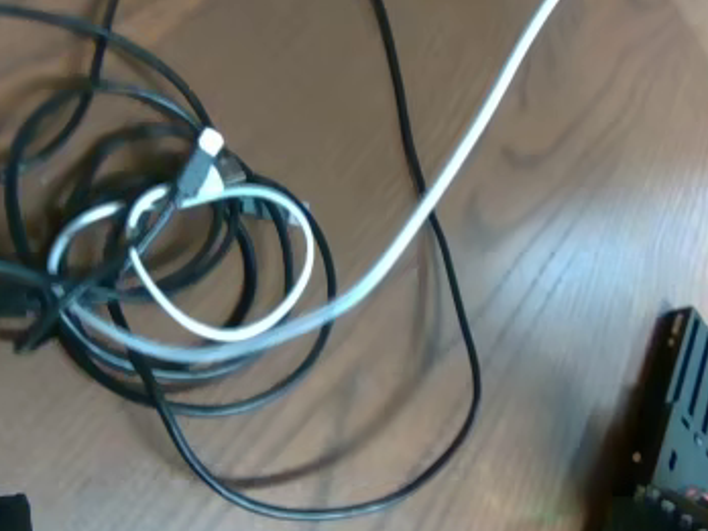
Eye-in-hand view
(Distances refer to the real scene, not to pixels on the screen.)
| the spot at pixel (25, 243) to the spot at pixel (611, 363) dist | 16 in |
| the spot at pixel (432, 426) depth from viewpoint | 14 in |
| the spot at pixel (540, 407) camera distance | 17 in |
| the spot at pixel (33, 33) depth from viewpoint | 11 in |
| the spot at pixel (25, 243) observed depth | 10 in |
| measured depth of the spot at pixel (611, 363) | 19 in |
